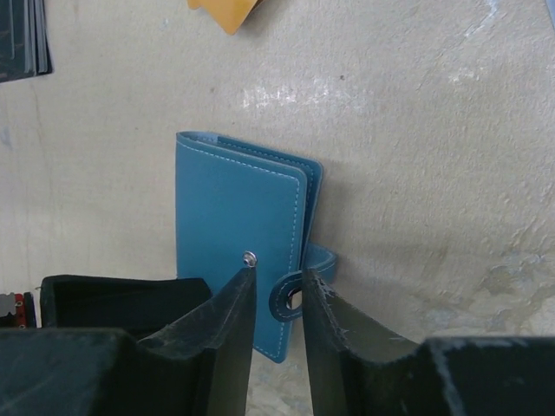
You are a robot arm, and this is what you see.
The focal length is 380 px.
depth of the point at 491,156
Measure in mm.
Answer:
Maybe 138 mm.
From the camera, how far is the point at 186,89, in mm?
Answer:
Roughly 198 mm from the viewpoint.
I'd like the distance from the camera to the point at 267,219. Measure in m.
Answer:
That's 0.165 m.
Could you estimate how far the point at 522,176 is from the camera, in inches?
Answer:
5.3 in from the camera.
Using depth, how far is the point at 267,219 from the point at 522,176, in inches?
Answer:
The distance is about 3.9 in.
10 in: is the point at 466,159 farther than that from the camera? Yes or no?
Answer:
no
